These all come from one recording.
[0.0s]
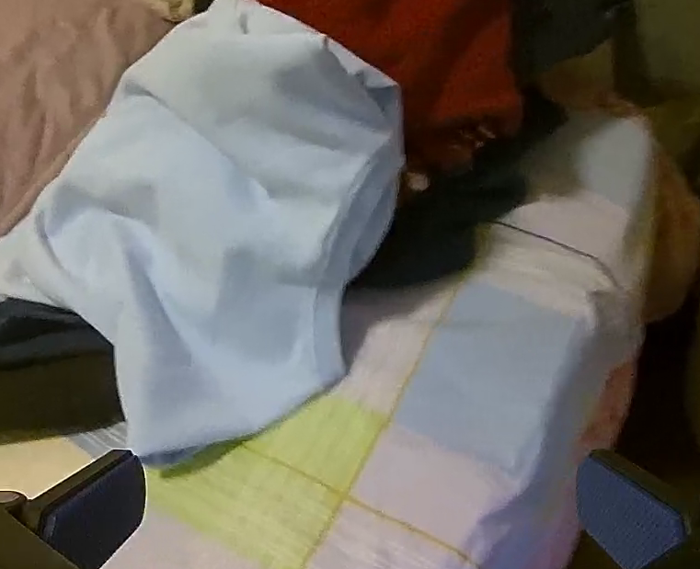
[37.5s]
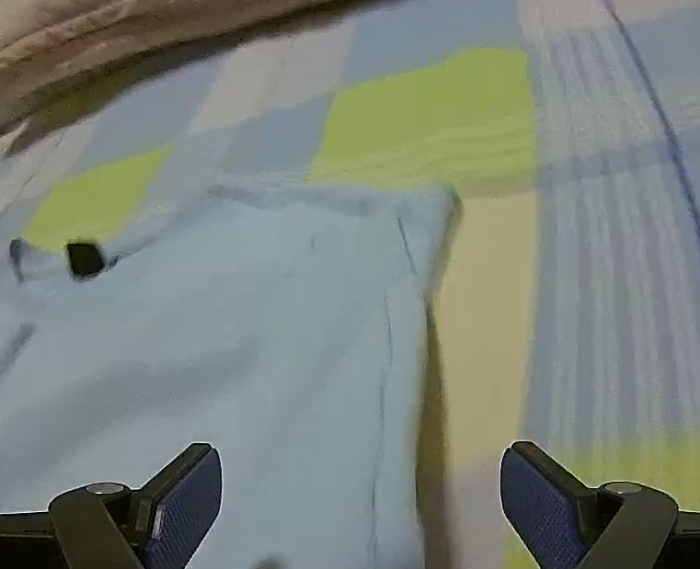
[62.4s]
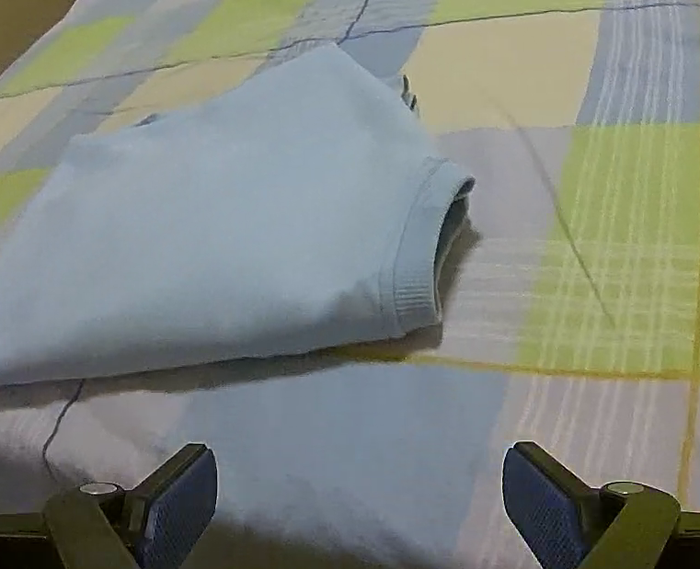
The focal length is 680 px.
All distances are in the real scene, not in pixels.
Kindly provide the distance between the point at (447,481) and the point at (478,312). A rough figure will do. 3 in
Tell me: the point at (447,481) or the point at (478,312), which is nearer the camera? the point at (447,481)
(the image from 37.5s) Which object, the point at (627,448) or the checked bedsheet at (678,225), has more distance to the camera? the checked bedsheet at (678,225)
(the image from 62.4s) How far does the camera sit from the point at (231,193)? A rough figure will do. 15 in
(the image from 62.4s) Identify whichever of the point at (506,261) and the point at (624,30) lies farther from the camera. the point at (624,30)
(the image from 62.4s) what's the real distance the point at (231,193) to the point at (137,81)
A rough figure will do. 14 in
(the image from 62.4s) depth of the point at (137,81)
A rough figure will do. 26 in
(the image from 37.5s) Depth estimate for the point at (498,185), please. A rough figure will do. 13 in
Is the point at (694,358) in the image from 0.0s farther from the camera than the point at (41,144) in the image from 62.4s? yes
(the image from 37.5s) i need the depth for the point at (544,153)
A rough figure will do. 13 in
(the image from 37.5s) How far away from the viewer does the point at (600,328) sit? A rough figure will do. 9 in
